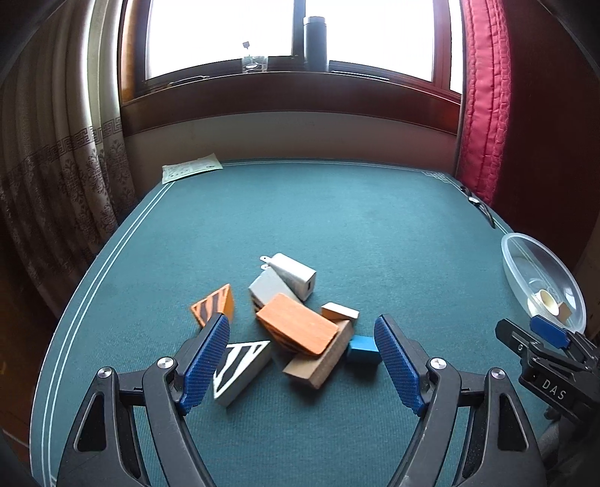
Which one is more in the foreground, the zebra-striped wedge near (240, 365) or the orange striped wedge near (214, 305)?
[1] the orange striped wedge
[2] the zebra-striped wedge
[2]
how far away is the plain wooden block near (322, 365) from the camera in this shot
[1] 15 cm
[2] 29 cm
[1]
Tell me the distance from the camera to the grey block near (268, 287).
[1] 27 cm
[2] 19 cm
[2]
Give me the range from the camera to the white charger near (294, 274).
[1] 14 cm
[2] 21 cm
[2]
